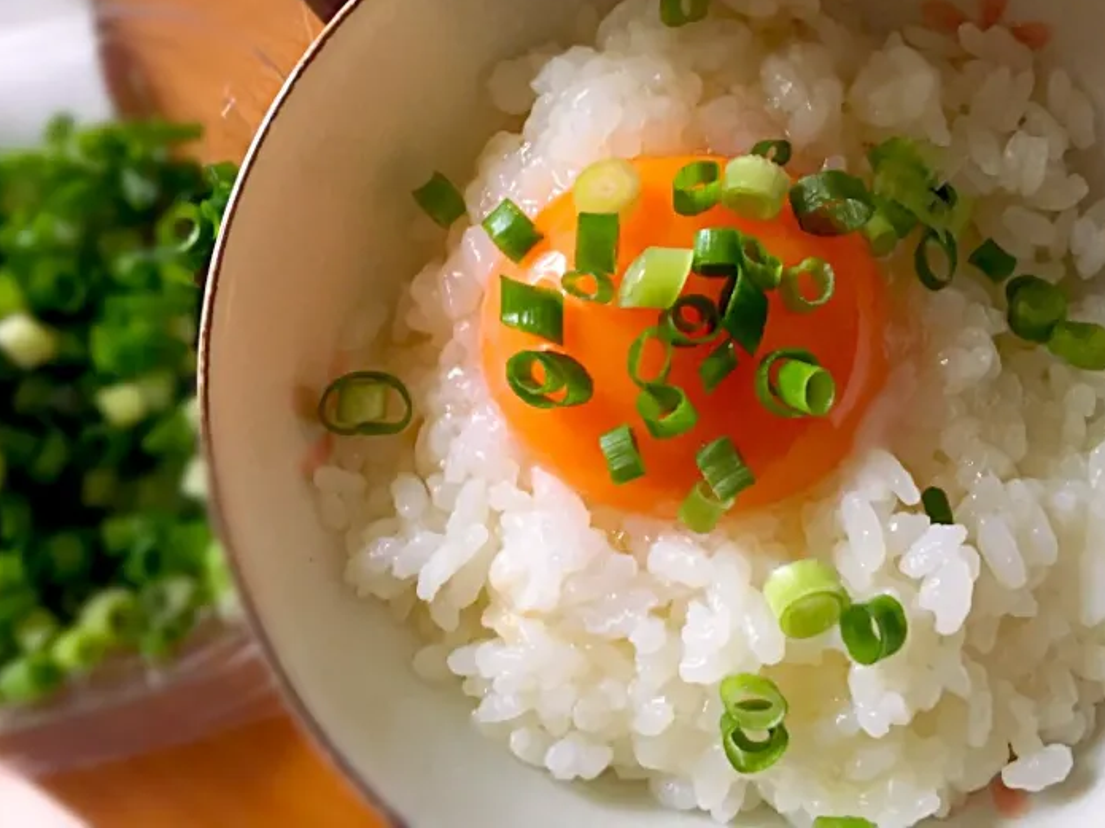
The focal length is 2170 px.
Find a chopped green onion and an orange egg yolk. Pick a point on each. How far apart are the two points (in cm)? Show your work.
Chopped green onion: at (364, 404), depth: about 22.5 cm
Orange egg yolk: at (721, 409), depth: about 21.3 cm
Gap across the image: about 3.6 cm
Depth gap = 22.5 - 21.3 = 1.2 cm
Total distance = sqrt(gap across the image^2 + depth gap^2) = sqrt(3.6^2 + 1.2^2) = 3.8 cm
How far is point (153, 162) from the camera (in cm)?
26.3
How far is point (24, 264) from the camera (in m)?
0.256
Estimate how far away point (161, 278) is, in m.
0.254
